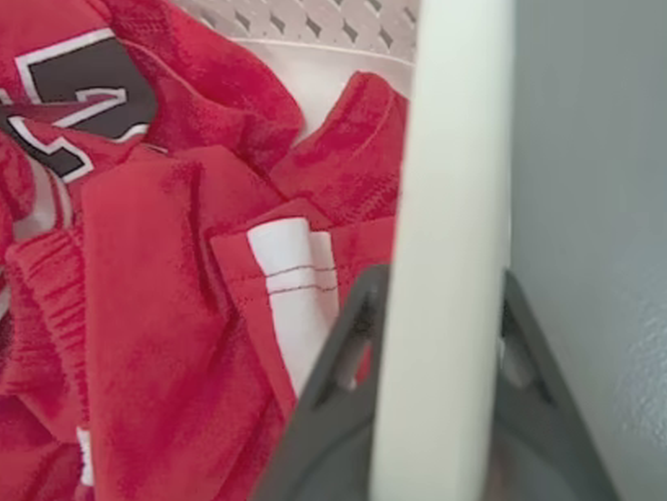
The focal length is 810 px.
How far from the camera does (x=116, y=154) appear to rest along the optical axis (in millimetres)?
224

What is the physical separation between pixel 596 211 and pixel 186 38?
133 mm

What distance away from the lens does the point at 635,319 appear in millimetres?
240

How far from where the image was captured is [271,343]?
0.194 metres

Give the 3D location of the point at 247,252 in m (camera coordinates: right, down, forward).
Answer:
(-0.021, 0.000, 0.206)

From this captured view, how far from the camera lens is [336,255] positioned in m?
0.206

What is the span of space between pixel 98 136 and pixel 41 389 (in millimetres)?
69

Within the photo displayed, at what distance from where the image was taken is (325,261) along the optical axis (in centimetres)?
20.6

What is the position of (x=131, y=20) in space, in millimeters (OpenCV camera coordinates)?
(-55, -64, 225)

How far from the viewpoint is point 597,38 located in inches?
9.78

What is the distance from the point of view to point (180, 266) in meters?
0.206

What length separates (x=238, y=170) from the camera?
0.216 metres

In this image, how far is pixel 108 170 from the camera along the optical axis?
8.05 inches

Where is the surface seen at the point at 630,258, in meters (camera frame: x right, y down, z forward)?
(0.092, 0.003, 0.242)
